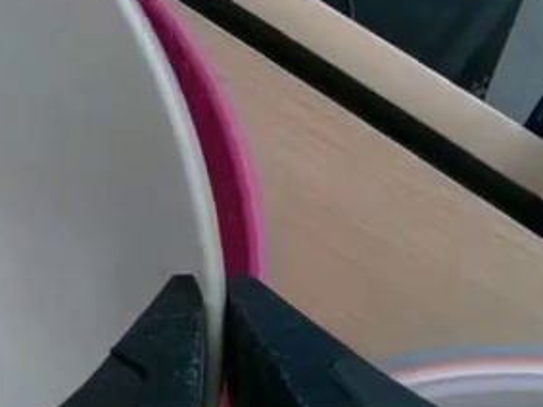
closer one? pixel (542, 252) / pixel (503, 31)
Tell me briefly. Looks like pixel (542, 252).
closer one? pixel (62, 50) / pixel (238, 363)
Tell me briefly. Looks like pixel (238, 363).
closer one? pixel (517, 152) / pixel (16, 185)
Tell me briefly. Looks like pixel (16, 185).
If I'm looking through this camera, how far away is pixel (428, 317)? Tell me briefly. Maybe 17.6 cm.
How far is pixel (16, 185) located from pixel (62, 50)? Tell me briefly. It comes to 3.8 cm.
